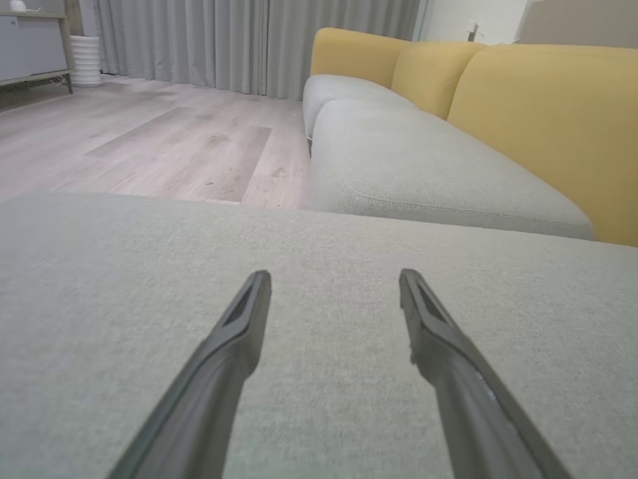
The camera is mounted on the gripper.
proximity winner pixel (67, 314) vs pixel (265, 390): Pixel (265, 390)
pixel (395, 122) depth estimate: 997 millimeters
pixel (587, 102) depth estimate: 750 millimeters
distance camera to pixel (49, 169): 1277 millimeters
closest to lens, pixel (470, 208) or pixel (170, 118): Pixel (470, 208)
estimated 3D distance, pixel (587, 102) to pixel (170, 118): 2165 millimeters
